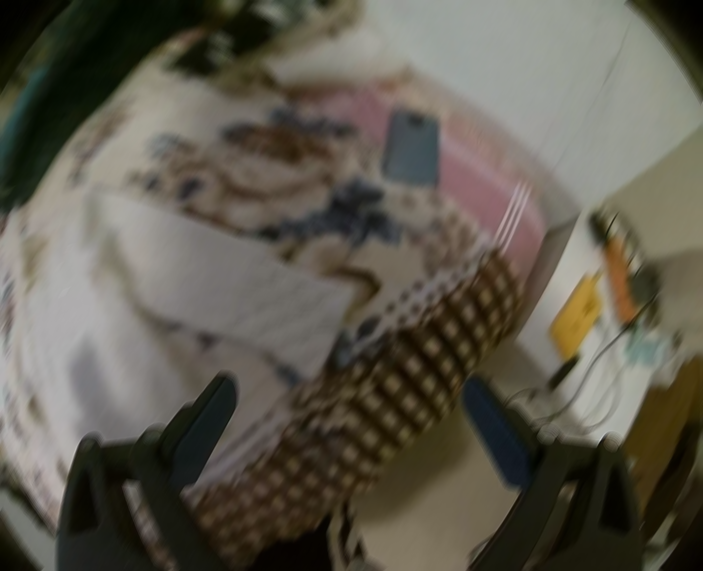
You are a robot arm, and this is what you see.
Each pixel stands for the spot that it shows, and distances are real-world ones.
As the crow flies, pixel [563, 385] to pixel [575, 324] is 4 inches.
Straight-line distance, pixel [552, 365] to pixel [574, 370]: 2 inches.
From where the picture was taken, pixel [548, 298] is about 13 inches away.
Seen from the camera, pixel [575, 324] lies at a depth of 13 inches.
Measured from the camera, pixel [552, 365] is 13 inches away.
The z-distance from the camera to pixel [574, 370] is 13 inches.
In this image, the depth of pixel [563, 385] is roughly 13 inches.
